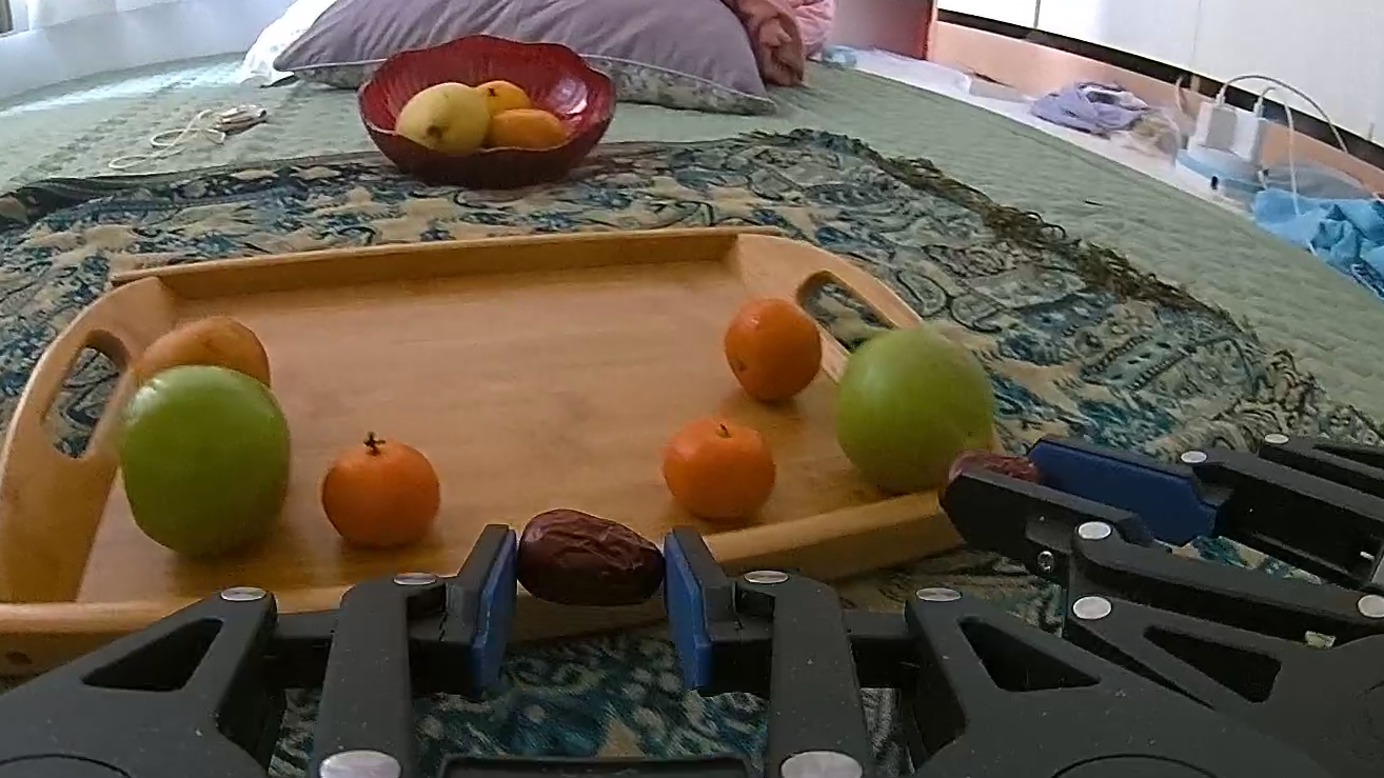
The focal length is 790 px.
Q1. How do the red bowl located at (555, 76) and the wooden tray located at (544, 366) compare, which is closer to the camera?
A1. The wooden tray.

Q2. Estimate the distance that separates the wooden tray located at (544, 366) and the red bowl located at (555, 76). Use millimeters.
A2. About 437mm.

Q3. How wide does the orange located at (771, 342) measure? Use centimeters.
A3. About 4.0cm.

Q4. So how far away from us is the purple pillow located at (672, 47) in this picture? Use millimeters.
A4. About 940mm.

